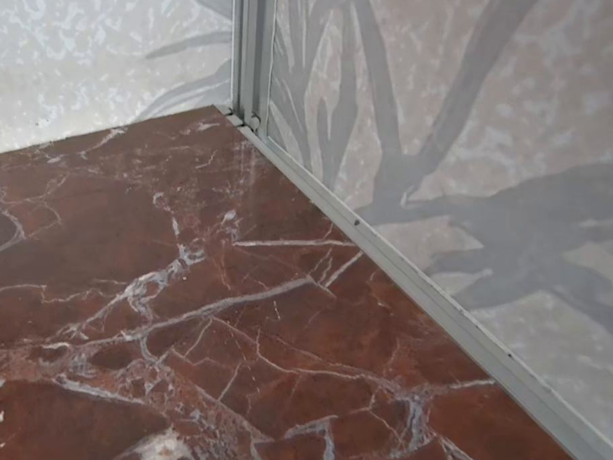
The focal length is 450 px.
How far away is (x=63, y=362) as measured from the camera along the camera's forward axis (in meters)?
0.225

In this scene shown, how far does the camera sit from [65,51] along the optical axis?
418mm

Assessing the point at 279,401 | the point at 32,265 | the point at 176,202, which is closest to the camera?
the point at 279,401

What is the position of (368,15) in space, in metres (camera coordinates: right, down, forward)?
(0.040, -0.151, 0.396)

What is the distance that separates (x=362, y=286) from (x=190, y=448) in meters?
0.151

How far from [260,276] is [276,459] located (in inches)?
4.74

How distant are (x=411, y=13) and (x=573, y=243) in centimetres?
17.7

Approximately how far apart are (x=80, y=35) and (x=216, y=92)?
0.523 ft

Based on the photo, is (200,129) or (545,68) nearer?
(545,68)

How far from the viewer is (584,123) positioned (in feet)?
0.947

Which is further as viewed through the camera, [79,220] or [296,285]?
[79,220]

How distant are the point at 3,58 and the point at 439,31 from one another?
0.364 metres

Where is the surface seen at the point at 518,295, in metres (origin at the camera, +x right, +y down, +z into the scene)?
(0.131, 0.043, 0.335)

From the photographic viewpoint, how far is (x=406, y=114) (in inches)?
15.15

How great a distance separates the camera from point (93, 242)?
1.004 ft

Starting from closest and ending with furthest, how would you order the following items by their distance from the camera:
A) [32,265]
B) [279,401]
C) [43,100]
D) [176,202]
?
[279,401]
[32,265]
[176,202]
[43,100]

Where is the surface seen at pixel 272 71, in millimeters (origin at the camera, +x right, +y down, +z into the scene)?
(-43, -157, 521)

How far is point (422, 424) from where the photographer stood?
0.236 meters

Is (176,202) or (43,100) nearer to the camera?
(176,202)

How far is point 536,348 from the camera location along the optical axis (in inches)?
13.01

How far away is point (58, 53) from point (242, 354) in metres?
0.344

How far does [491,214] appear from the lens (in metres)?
0.341

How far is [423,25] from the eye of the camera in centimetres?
35.8
